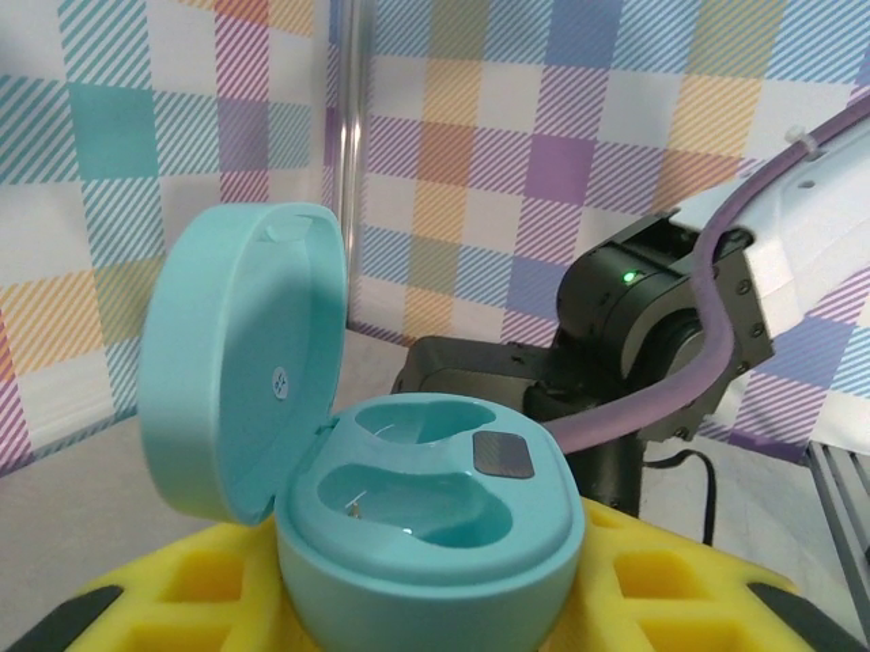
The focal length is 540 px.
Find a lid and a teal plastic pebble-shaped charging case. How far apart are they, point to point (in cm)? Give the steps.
Lid: at (242, 338), depth ≈ 7.4 cm
Teal plastic pebble-shaped charging case: at (430, 523), depth ≈ 7.2 cm
Gap in the image plane ≈ 3.6 cm
Depth gap = 7.4 - 7.2 = 0.2 cm
Straight-line distance = √(gap in the image plane² + depth gap²) = √(3.6² + 0.2²) = 3.6 cm
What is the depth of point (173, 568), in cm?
6.4
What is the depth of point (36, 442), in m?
0.528
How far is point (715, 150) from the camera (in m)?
0.659
